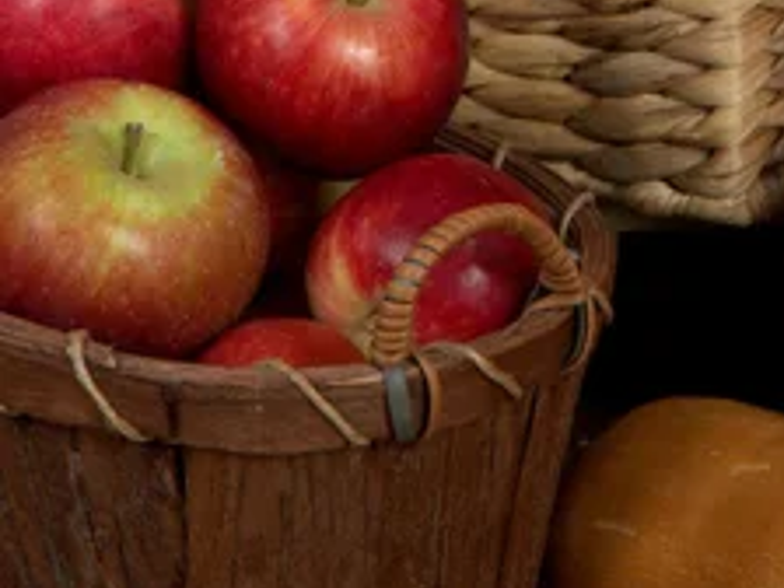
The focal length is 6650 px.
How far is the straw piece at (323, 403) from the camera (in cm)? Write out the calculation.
Edges: (275, 358), (368, 446)
Real size ≈ 2.9 cm
Size in the image = √((368 − 275)² + (446 − 358)²) = 128 px
Depth = focal length × real size / size in the image = 6650 × 2.9 / 128 = 150.7 cm
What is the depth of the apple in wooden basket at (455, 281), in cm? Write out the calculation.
Edges: (306, 265), (536, 267)
Real size ≈ 5.5 cm
Size in the image = √((536 − 306)² + (267 − 265)²) = 230 px
Depth = focal length × real size / size in the image = 6650 × 5.5 / 230 = 159.0 cm
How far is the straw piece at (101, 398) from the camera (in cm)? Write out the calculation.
Edges: (68, 336), (135, 444)
Real size ≈ 2.9 cm
Size in the image = √((135 − 68)² + (444 − 336)²) = 127 px
Depth = focal length × real size / size in the image = 6650 × 2.9 / 127 = 151.9 cm
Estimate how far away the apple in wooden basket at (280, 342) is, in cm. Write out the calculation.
Edges: (200, 355), (360, 355)
Real size ≈ 3.8 cm
Size in the image = 360 − 200 = 160 px
Depth = focal length × real size / size in the image = 6650 × 3.8 / 160 = 157.9 cm
